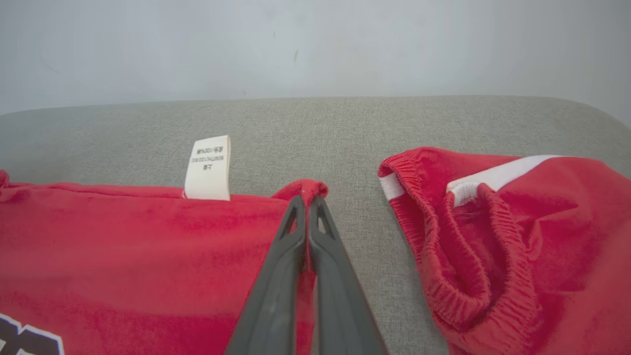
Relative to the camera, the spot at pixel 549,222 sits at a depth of 12.7 cm.
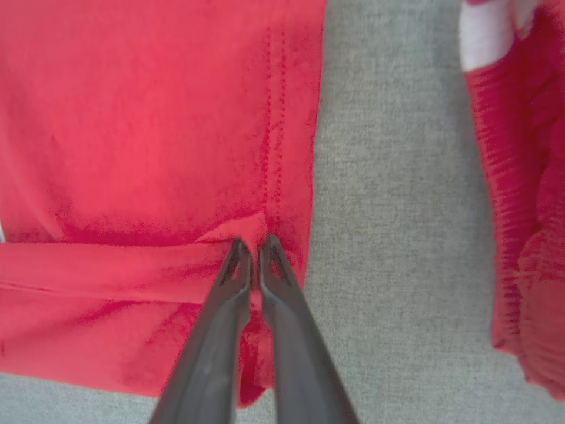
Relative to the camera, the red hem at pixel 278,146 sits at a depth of 10.2 cm.
